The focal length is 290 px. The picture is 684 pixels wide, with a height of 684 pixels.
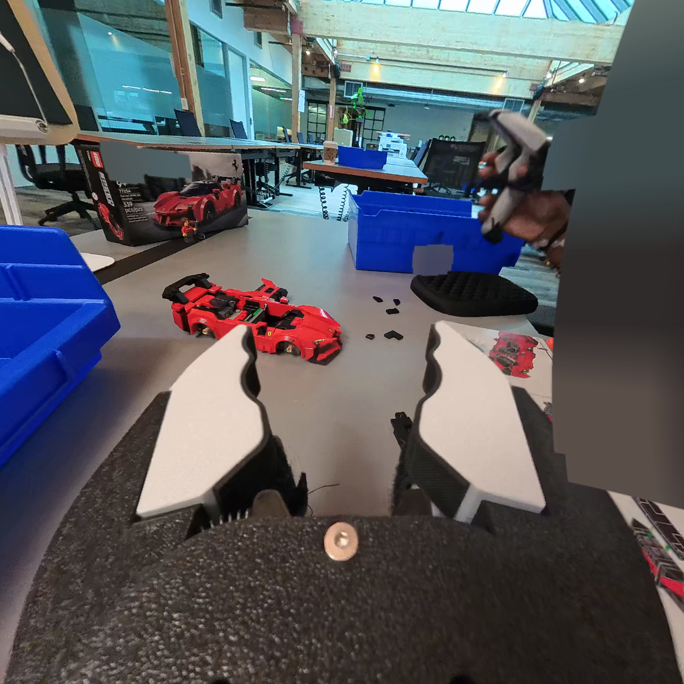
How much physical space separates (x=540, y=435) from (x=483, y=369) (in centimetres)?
2.7

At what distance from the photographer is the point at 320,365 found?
277 millimetres

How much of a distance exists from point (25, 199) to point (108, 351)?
15.387ft

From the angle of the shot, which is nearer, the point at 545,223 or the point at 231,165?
the point at 545,223

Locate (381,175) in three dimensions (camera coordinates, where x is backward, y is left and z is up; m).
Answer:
(-1.671, -0.231, 0.968)

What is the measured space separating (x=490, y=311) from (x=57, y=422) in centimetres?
46.0

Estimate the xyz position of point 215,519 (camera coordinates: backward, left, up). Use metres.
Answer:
(-0.064, 0.028, -0.039)

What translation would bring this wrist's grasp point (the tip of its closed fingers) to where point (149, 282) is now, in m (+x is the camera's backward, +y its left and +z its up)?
(-0.242, 0.259, 0.071)

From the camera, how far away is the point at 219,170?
574 millimetres

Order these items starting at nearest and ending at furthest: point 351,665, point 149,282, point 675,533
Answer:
point 351,665, point 675,533, point 149,282

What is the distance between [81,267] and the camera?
20.5 centimetres

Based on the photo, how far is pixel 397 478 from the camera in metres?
0.187

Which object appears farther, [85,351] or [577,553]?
[85,351]

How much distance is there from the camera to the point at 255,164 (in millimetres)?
3951

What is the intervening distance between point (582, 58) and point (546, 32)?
0.770 metres

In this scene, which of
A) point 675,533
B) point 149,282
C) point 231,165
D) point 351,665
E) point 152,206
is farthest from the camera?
point 231,165

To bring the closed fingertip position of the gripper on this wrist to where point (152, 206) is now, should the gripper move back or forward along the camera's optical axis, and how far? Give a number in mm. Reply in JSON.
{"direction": "forward", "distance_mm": 348}

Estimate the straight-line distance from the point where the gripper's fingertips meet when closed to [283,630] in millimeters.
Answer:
115

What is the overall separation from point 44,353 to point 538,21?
25.885ft

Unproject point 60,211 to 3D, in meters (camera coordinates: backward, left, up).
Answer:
(-2.531, 2.483, 1.155)

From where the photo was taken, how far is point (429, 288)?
42.0cm

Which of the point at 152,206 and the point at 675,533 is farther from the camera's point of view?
the point at 152,206

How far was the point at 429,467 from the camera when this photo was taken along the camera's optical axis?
0.229ft

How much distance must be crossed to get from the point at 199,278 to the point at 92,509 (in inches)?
11.54

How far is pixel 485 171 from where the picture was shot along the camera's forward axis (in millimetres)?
355

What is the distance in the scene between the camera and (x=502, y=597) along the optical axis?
0.142 feet

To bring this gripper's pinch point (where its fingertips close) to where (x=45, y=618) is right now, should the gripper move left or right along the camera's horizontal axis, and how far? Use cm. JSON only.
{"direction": "left", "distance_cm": 4.6}
